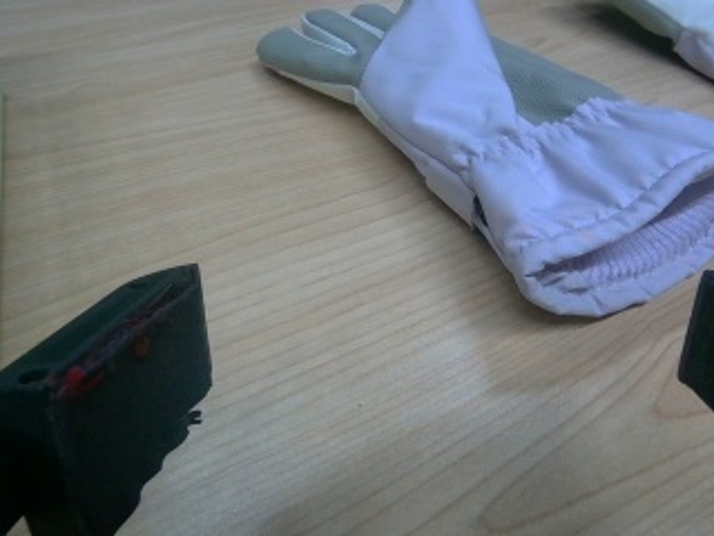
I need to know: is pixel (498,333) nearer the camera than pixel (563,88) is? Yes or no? yes
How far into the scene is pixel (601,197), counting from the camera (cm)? ~14.5 centimeters
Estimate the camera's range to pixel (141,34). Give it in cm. ~32.8 centimeters
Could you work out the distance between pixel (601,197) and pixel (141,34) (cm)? ~31.1 centimeters
